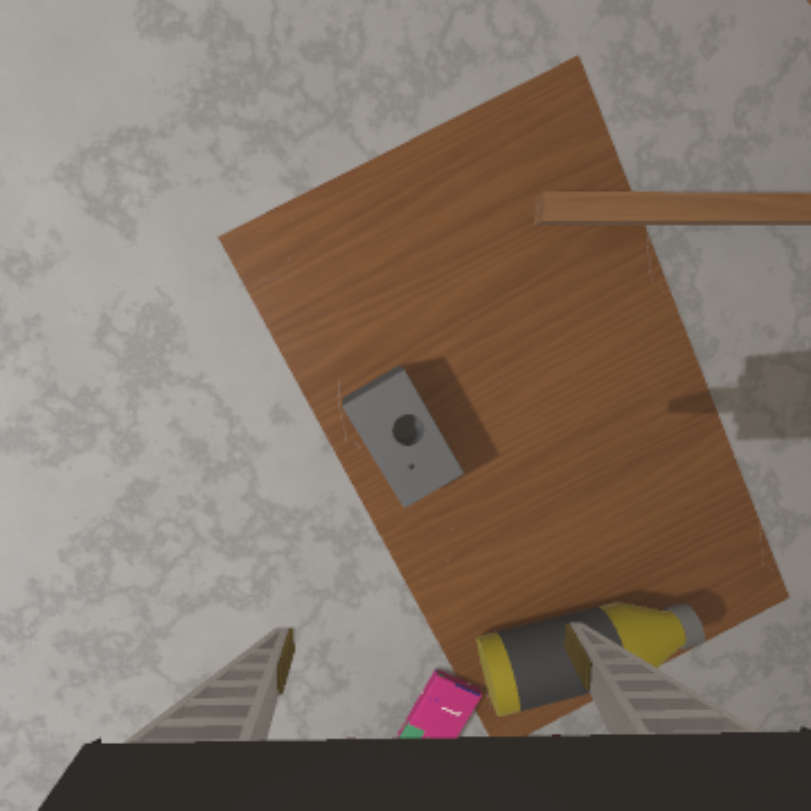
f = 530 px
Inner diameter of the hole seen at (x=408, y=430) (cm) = 2.1
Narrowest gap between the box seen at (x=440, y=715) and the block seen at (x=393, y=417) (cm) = 14.6
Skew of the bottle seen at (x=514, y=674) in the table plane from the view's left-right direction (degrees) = 12
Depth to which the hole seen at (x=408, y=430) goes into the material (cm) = 2.0
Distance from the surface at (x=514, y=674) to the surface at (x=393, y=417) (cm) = 19.7
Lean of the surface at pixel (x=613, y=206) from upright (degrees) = 90
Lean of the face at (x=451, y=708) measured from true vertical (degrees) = 90
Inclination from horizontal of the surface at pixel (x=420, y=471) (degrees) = 1
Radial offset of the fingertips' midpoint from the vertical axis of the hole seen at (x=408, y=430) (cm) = 2.3
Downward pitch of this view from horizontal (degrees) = 80
